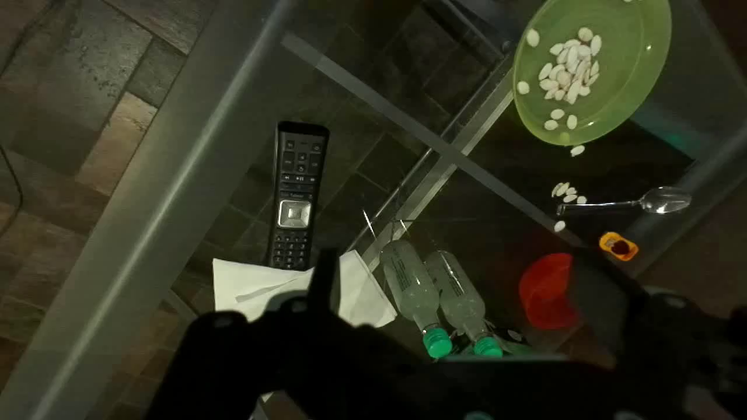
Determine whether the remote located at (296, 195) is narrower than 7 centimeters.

Yes.

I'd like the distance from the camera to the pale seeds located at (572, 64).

47.0 centimeters.

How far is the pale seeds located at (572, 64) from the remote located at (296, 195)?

33.3 centimeters.

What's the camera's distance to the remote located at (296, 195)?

45.3 centimeters.

